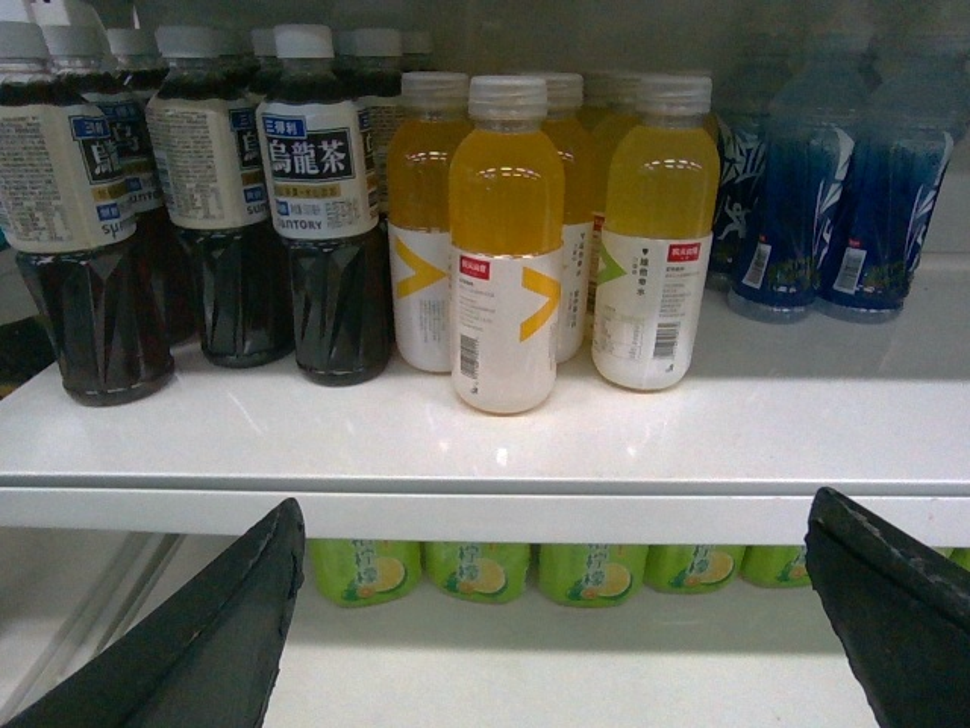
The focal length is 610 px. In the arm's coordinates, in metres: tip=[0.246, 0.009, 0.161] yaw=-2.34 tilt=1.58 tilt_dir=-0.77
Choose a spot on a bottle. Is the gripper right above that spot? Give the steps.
Bottle: pixel (655, 251)
Where the gripper would land: below the picture
Error right in the picture ≈ 0.081 m
Error up in the picture ≈ 0.267 m
Picture right, in the arm's axes = (cos(yaw), sin(yaw)) = (cos(-2.34), sin(-2.34)) = (-0.696, -0.718)
Picture up, in the arm's axes = (-sin(yaw), cos(yaw)) = (0.718, -0.696)
Move = error right × picture right + error up × picture up = 0.081 × (-0.696, -0.718) + 0.267 × (0.718, -0.696) = (0.135, -0.244) m
Target = tip + move = (0.246, 0.009) + (0.135, -0.244) = (0.381, -0.235) m
Distance to move = √(0.135² + (-0.244)²) = 0.279 m
Lined up (within 0.02 m)? 0.279 ≥ 0.02, so no
